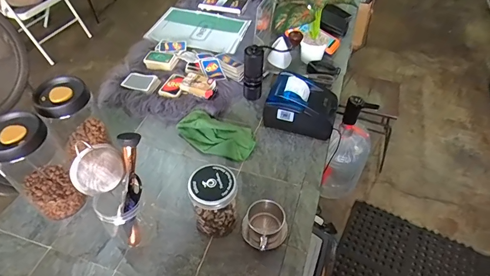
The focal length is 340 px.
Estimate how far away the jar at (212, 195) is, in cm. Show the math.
Edge pixels: (212, 163), (212, 236)
Physical size ≈ 14.3 cm
Size in pixels = 236 - 163 = 73 px
Distance = focal length · physical size / size in pixels = 340 · 14.3 / 73 = 66.6 cm
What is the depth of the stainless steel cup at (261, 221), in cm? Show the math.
Edge pixels: (264, 198), (264, 250)
Physical size ≈ 10.3 cm
Size in pixels = 250 - 198 = 52 px
Distance = focal length · physical size / size in pixels = 340 · 10.3 / 52 = 67.3 cm
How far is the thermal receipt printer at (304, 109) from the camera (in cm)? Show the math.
Edge pixels: (267, 96), (336, 113)
Physical size ≈ 18.1 cm
Size in pixels = √((336 - 267)² + (113 - 96)²) = 71 px
Distance = focal length · physical size / size in pixels = 340 · 18.1 / 71 = 86.7 cm
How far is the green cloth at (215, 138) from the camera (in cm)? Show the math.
Edge pixels: (178, 122), (253, 150)
Physical size ≈ 19.9 cm
Size in pixels = √((253 - 178)² + (150 - 122)²) = 80 px
Distance = focal length · physical size / size in pixels = 340 · 19.9 / 80 = 84.6 cm
